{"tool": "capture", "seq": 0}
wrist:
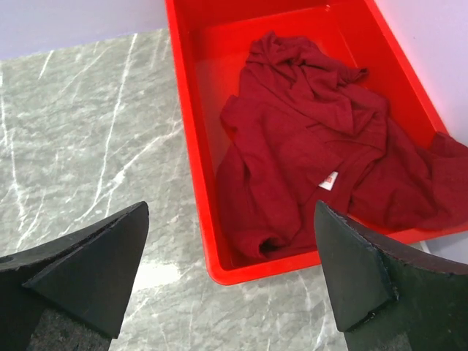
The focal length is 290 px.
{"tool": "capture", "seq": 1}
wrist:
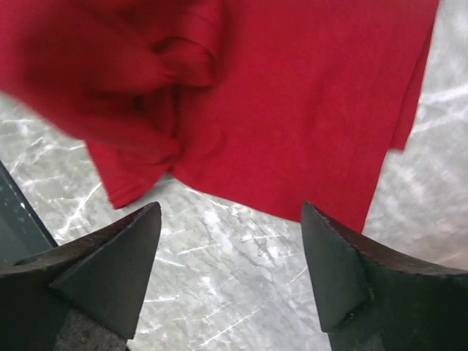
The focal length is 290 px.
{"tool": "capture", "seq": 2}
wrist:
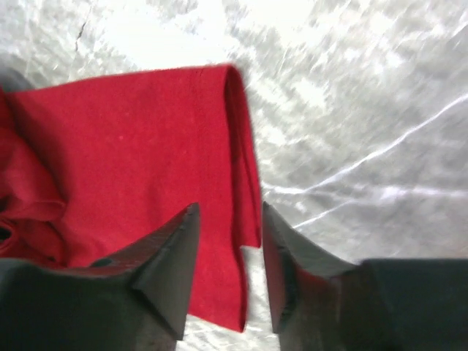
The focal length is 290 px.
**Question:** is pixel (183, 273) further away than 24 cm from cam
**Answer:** no

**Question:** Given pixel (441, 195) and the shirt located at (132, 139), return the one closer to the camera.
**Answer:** Pixel (441, 195) is closer.

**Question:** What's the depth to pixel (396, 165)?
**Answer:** Depth: 16.8 cm.

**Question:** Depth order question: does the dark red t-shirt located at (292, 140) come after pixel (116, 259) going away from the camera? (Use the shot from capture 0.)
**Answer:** yes

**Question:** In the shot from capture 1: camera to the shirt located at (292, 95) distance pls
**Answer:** It's about 25.6 cm away.

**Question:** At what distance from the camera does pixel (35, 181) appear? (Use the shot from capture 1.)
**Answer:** Approximately 32.0 cm.

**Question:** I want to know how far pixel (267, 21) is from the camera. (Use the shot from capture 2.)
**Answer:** The depth is 16.0 cm.

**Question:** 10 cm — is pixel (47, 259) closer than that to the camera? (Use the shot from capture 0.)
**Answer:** yes

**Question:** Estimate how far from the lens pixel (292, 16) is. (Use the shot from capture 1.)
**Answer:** I'd estimate 24.6 cm.

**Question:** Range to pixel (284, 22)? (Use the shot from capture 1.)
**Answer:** It's 24.8 cm away.

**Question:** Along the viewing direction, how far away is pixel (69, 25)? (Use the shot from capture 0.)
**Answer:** Somewhere near 47.1 cm.

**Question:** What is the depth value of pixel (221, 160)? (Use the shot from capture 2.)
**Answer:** That's 19.7 cm.

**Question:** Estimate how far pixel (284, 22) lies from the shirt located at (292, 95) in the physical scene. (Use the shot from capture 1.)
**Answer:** It's about 6.3 cm.

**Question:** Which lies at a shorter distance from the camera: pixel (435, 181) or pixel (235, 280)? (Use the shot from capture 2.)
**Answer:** It looks like pixel (435, 181) is nearer.

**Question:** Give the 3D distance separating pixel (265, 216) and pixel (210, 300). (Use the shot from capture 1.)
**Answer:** That's roughly 11.0 cm.

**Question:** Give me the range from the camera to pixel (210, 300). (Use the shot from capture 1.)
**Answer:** The depth is 30.3 cm.

